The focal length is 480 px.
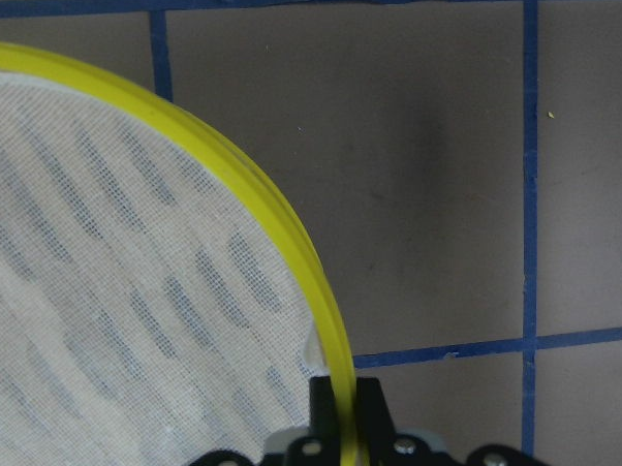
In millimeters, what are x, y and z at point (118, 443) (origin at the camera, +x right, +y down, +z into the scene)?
(-72, 78, 177)

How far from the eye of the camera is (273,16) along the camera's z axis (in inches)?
11.36

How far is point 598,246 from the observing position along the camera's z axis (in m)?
0.34

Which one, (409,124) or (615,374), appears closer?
(409,124)

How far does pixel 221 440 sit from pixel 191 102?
19.9cm

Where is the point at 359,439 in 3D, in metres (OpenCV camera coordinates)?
(0.015, 0.064, 0.147)

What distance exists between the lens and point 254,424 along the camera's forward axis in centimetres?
16.9

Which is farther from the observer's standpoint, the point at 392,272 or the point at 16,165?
the point at 392,272

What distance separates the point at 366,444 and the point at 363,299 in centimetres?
19.5

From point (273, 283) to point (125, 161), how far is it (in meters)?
0.06

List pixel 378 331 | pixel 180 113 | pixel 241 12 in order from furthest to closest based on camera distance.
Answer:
pixel 378 331, pixel 241 12, pixel 180 113

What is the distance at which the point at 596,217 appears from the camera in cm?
33.5

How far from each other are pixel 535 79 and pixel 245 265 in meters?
0.25

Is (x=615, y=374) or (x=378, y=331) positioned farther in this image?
(x=615, y=374)

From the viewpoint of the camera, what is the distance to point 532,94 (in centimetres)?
31.5

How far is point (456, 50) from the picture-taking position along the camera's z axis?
0.30 m

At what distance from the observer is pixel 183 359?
0.566ft

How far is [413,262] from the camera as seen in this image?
324mm

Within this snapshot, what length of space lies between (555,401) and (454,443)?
0.08 m

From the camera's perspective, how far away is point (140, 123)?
14.8cm

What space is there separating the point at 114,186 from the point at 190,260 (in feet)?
0.12

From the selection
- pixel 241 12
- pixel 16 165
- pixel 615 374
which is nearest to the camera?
pixel 16 165

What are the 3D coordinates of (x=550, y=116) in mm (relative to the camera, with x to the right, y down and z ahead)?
(158, -77, 319)
